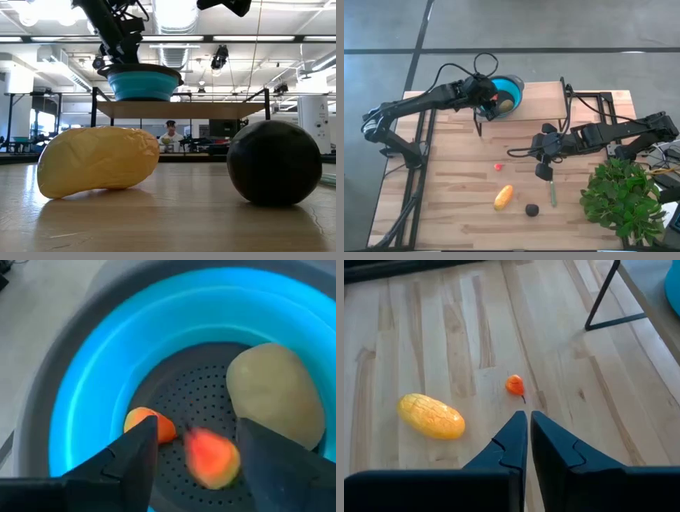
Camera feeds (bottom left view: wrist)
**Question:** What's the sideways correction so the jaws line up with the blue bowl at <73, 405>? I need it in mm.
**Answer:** left 76 millimetres

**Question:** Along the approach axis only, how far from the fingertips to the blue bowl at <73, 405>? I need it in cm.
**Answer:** 5.1 centimetres

